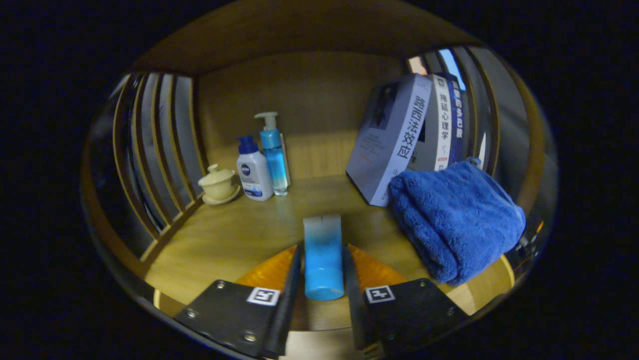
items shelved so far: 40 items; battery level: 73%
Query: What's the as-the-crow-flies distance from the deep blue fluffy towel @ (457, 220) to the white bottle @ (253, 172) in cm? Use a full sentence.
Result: Measured in 3D, the distance from the deep blue fluffy towel @ (457, 220) to the white bottle @ (253, 172) is 29.4 cm.
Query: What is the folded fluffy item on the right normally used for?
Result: Drying or wiping things.
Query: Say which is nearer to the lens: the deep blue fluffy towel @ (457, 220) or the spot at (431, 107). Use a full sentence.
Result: Out of the deep blue fluffy towel @ (457, 220) and the spot at (431, 107), closest to the camera is the deep blue fluffy towel @ (457, 220).
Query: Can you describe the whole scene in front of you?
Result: I'm looking into a wooden shelf with slatted sides. A small lidded bowl and two bottles stand on the left, while books and a folded blue towel are on the right. A blue tube is in the front, between my gripper's jaws.
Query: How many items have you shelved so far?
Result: I have shelved 40 items so far.
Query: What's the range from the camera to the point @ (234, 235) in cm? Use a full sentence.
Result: The distance from the camera to the point @ (234, 235) is 20.7 cm.
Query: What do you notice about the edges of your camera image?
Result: They're black and curved, like a fisheye view.
